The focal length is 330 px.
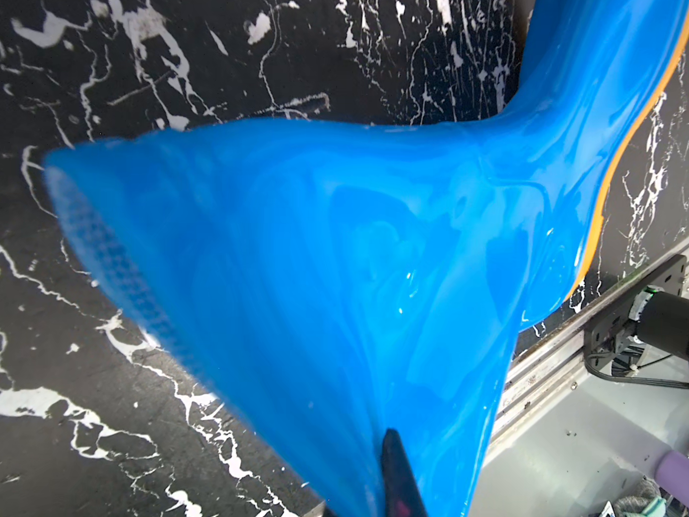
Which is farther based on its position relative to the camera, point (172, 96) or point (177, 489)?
point (177, 489)

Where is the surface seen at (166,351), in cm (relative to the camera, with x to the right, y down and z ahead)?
(-9.3, 4.6, 18.6)

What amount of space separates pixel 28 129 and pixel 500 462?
17.31 inches

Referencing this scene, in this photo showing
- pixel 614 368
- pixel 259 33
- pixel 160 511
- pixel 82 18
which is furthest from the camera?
pixel 614 368

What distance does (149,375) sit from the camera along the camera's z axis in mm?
187

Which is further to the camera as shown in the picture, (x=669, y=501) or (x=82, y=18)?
(x=669, y=501)

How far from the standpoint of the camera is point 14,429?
170 mm

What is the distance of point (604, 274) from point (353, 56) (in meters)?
0.345

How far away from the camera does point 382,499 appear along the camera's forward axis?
0.071 metres

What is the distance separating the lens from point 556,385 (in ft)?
1.164

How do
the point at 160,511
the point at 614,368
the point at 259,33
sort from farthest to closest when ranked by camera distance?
the point at 614,368 → the point at 160,511 → the point at 259,33

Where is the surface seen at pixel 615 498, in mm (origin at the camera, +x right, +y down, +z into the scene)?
(462, 382, 523)

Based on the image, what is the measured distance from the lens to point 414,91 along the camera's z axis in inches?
7.93

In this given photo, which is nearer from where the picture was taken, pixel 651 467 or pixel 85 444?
pixel 85 444

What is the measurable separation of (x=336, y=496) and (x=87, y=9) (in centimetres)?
18.5

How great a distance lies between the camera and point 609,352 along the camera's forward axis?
368mm

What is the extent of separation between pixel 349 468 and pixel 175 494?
19.0 centimetres

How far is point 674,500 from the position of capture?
0.558 meters

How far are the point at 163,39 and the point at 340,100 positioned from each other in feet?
0.274

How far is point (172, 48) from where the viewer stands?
0.506ft

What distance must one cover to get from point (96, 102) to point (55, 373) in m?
0.119

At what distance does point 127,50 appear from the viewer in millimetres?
149

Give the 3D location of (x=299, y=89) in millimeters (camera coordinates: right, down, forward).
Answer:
(-23, -83, 178)
